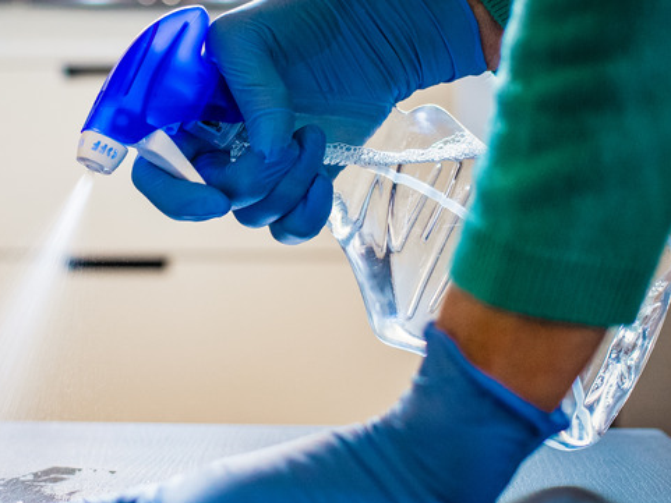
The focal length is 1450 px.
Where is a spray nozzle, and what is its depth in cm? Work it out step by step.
Position in the image: (156, 96)
Edge pixels: (101, 173), (208, 18)
Apparent size = sqrt((208 - 101)^2 + (173 - 18)^2) = 188 px
Physical size ≈ 7.3 cm
Depth = focal length * physical size / apparent size = 1450 * 7.3 / 188 = 56.3 cm
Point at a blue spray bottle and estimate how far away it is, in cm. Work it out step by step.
Position in the image: (370, 199)
Edge pixels: (119, 62), (642, 367)
Apparent size = sqrt((642 - 119)^2 + (367 - 62)^2) = 605 px
Physical size ≈ 28.9 cm
Depth = focal length * physical size / apparent size = 1450 * 28.9 / 605 = 69.3 cm
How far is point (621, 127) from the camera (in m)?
0.427
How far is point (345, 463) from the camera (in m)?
0.465
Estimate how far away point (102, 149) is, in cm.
54.0
